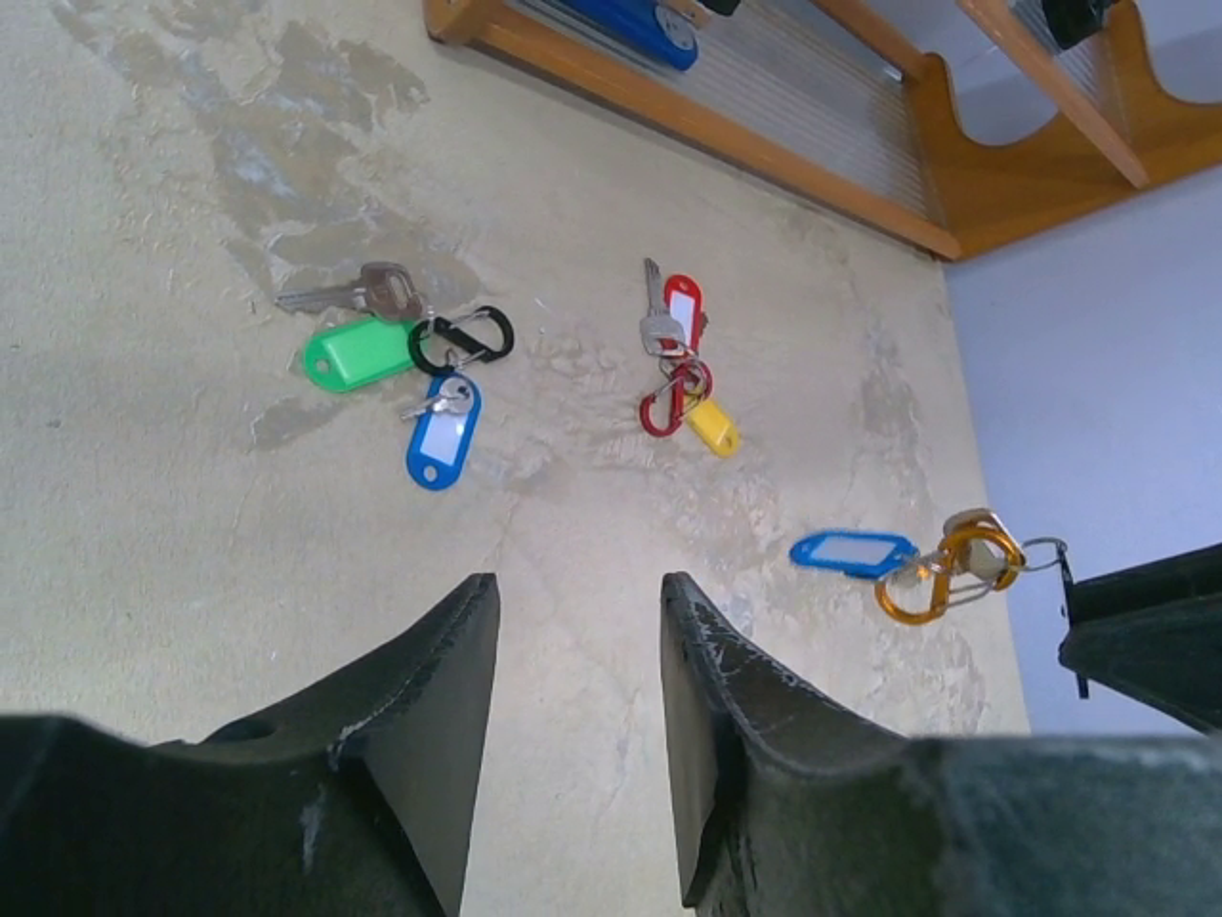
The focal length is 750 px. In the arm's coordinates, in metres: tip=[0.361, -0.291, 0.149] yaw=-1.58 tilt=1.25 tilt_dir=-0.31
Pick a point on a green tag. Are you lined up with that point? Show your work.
Green tag: at (354, 354)
Going straight down, the gripper lands at: (322, 632)
Offset right in the image ≈ -0.003 m
Offset up in the image ≈ 0.097 m
Image right, in the arm's axes = (cos(yaw), sin(yaw)) = (cos(-1.58), sin(-1.58)) = (-0.009, -1.000)
Image up, in the arm's axes = (-sin(yaw), cos(yaw)) = (1.000, -0.009)
Move = offset right * image right + offset up * image up = -0.003 * (-0.009, -1.000) + 0.097 * (1.000, -0.009) = (0.097, 0.002) m
Goal = tip + move = (0.361, -0.291) + (0.097, 0.002) = (0.458, -0.289) m
Distance to move = sqrt(0.097^2 + 0.002^2) = 0.097 m
Lined up (within 0.02 m)? 0.097 >= 0.02, so no
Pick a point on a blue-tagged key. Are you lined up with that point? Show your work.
Blue-tagged key: at (447, 415)
Going straight down, the gripper lands at: (322, 632)
Offset right in the image ≈ 0.037 m
Offset up in the image ≈ 0.083 m
Image right, in the arm's axes = (cos(yaw), sin(yaw)) = (cos(-1.58), sin(-1.58)) = (-0.009, -1.000)
Image up, in the arm's axes = (-sin(yaw), cos(yaw)) = (1.000, -0.009)
Move = offset right * image right + offset up * image up = 0.037 * (-0.009, -1.000) + 0.083 * (1.000, -0.009) = (0.083, -0.038) m
Goal = tip + move = (0.361, -0.291) + (0.083, -0.038) = (0.444, -0.329) m
Distance to move = sqrt(0.083^2 + (-0.038)^2) = 0.091 m
Lined up (within 0.02 m)? 0.091 >= 0.02, so no
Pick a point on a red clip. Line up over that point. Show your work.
Red clip: at (690, 383)
Going straight down, the gripper lands at: (322, 632)
Offset right in the image ≈ 0.172 m
Offset up in the image ≈ 0.136 m
Image right, in the arm's axes = (cos(yaw), sin(yaw)) = (cos(-1.58), sin(-1.58)) = (-0.009, -1.000)
Image up, in the arm's axes = (-sin(yaw), cos(yaw)) = (1.000, -0.009)
Move = offset right * image right + offset up * image up = 0.172 * (-0.009, -1.000) + 0.136 * (1.000, -0.009) = (0.134, -0.173) m
Goal = tip + move = (0.361, -0.291) + (0.134, -0.173) = (0.495, -0.464) m
Distance to move = sqrt(0.134^2 + (-0.173)^2) = 0.219 m
Lined up before moving (within 0.02 m)? 0.219 >= 0.02, so no
